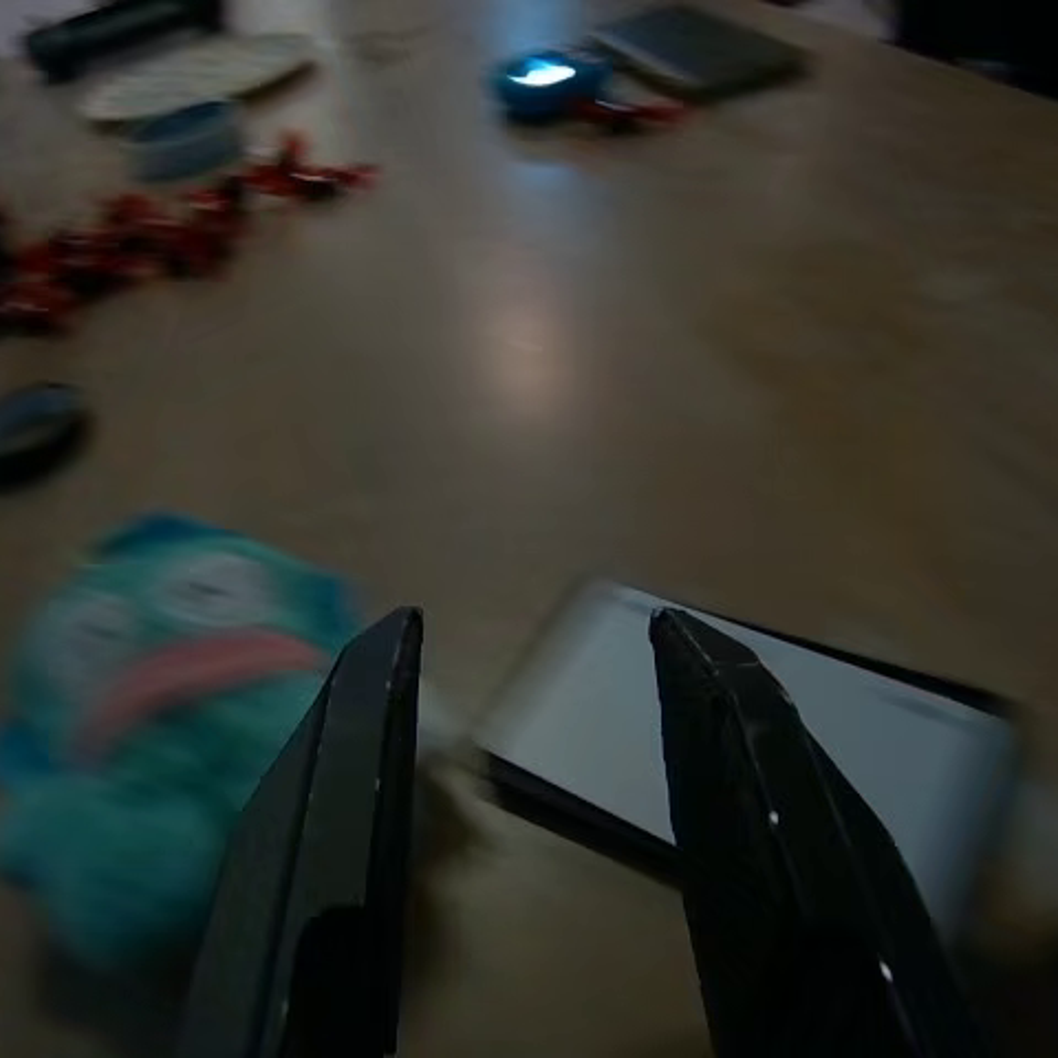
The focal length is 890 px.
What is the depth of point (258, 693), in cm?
16.7
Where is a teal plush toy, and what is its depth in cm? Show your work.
Position in the image: (170, 671)
Edge pixels: (44, 914), (238, 538)
Apparent size = √((238 - 44)² + (914 - 538)²) = 423 px
Actual size ≈ 8.3 cm
Distance from the camera = focal length × actual size / apparent size = 890 × 8.3 / 423 = 17.5 cm
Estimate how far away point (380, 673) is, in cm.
9.0
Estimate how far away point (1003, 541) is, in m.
0.201
